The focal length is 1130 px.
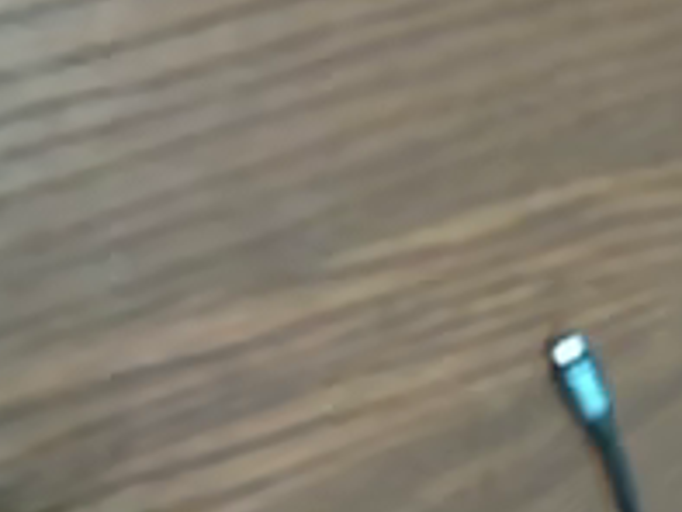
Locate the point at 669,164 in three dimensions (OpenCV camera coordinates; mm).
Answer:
(103, -29, 353)

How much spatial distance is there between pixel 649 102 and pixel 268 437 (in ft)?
0.541

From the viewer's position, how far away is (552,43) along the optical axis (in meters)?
0.306

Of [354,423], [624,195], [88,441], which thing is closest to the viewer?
[88,441]

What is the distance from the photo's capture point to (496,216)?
29.8 centimetres

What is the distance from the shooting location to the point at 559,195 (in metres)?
0.316

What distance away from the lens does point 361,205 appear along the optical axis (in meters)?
0.265

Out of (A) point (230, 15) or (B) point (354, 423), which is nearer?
(A) point (230, 15)

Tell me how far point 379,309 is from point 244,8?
3.15 inches

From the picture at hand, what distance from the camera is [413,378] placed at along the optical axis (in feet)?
0.931

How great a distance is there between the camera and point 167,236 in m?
0.229

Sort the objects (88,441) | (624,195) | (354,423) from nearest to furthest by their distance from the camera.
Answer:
(88,441), (354,423), (624,195)

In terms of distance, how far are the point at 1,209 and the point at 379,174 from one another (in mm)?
95

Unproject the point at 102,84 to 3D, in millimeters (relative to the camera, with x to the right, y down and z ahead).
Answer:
(-46, -33, 215)

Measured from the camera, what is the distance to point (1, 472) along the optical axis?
0.210m

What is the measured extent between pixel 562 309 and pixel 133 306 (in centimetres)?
14.4

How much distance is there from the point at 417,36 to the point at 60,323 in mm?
113

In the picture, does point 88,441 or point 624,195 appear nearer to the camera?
point 88,441

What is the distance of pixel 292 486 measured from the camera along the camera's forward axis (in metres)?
0.260

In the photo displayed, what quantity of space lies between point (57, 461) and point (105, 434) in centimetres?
1.1

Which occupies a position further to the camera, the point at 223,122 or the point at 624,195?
the point at 624,195

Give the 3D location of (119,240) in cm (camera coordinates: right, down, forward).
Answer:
(-4.4, -0.3, 22.2)

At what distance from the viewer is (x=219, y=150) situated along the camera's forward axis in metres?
0.236
